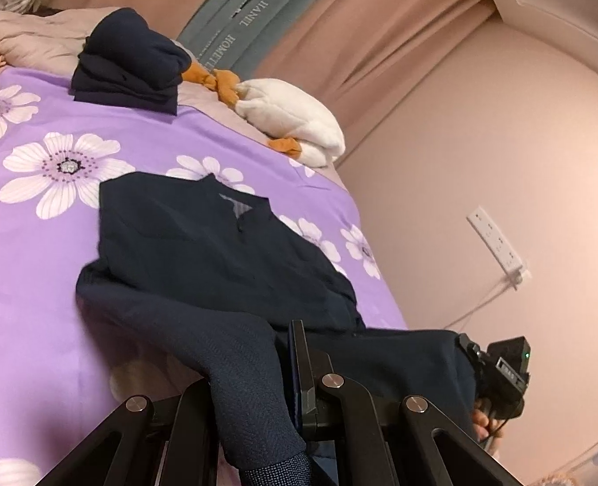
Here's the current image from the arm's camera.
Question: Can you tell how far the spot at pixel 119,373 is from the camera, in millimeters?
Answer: About 211 millimeters.

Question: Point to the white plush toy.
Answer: 294,119

